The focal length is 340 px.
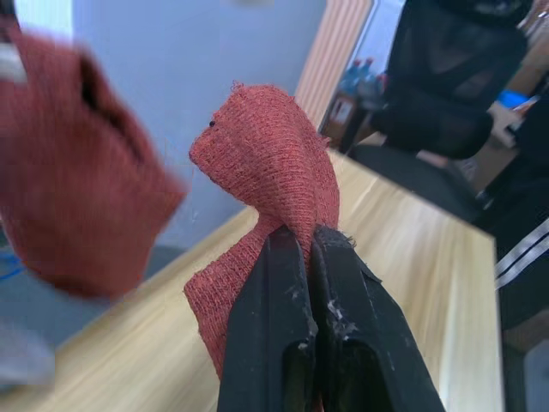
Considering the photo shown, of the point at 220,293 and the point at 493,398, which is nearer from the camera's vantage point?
the point at 220,293

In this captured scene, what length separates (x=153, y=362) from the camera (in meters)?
0.21

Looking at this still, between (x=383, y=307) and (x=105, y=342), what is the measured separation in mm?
210

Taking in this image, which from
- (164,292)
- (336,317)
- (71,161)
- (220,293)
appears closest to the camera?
(336,317)

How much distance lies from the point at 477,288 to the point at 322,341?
0.40 meters

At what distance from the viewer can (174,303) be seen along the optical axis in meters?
0.25

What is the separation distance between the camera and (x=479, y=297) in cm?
37.6

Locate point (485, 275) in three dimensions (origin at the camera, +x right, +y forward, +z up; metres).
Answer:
(0.267, 0.417, -0.090)

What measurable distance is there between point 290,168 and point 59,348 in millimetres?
201

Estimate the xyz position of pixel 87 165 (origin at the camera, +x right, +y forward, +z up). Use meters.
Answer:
(-0.081, 0.144, 0.017)

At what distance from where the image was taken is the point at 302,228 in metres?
0.09

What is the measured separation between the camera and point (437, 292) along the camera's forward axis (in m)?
0.36

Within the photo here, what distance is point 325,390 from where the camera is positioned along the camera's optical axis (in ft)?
0.21

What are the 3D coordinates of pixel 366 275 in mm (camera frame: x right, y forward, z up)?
(20, 72, -15)

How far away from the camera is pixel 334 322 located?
6.1 centimetres

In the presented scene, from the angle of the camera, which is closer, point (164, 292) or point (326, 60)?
point (164, 292)

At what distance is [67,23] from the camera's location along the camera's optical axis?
785 mm

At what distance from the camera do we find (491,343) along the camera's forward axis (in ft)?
1.06

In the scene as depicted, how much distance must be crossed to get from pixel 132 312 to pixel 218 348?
173mm

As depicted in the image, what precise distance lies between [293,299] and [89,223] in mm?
132

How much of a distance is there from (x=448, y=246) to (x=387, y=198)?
0.343 feet

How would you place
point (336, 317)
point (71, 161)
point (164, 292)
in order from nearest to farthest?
point (336, 317), point (71, 161), point (164, 292)

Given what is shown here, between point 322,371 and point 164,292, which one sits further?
point 164,292
